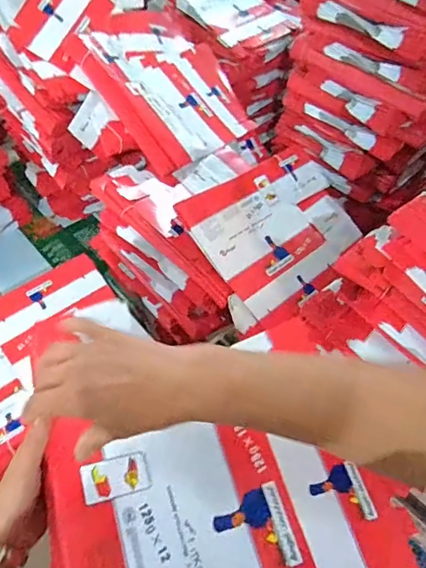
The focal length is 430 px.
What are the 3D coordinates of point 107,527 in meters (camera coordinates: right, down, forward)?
(-0.091, 0.209, 0.373)

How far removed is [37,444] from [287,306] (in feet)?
1.677

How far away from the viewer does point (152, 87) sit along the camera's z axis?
976 millimetres

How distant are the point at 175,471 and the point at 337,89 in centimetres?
89.9

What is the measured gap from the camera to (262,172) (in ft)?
2.963

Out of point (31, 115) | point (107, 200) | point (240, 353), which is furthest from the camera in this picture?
point (31, 115)

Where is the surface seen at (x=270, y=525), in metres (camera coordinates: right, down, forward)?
(0.054, 0.226, 0.407)

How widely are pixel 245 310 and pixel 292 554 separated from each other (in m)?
0.423

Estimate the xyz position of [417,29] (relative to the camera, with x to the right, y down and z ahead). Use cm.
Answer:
(38.7, -47.9, 81.8)

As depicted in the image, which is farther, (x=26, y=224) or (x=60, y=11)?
(x=26, y=224)

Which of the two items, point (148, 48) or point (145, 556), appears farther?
point (148, 48)

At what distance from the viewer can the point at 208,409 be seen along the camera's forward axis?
0.282 metres

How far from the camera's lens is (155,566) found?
371 millimetres

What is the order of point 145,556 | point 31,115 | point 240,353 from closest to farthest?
point 240,353
point 145,556
point 31,115

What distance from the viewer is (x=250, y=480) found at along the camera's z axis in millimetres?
425

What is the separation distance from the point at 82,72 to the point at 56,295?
485 mm

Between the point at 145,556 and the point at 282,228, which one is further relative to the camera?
the point at 282,228

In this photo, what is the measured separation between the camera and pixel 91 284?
934 mm

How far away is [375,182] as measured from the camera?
3.449ft

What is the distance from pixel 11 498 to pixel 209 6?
1.338m

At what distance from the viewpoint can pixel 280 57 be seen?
4.180 ft

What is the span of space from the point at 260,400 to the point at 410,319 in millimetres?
383

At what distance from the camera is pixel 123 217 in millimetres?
881
